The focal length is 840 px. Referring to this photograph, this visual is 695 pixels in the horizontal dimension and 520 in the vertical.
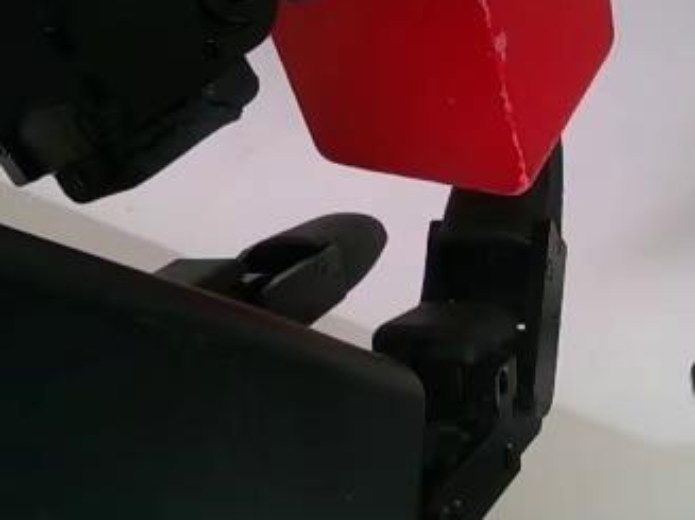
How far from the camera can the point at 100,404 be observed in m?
0.064

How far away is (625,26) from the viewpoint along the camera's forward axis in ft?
1.009

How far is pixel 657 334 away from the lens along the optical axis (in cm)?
61.7

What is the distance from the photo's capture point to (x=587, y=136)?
386mm

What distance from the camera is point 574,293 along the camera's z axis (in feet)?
1.896

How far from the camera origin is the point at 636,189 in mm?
422

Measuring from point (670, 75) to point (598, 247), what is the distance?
18.1 cm

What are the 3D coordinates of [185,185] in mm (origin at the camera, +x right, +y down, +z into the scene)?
(-107, -50, 553)

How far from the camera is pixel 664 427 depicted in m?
0.873

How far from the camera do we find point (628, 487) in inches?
45.83

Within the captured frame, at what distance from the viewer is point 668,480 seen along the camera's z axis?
3.932 feet

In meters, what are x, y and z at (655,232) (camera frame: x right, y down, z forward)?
(0.170, -0.016, 0.460)

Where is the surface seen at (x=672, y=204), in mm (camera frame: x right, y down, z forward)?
(167, -29, 427)
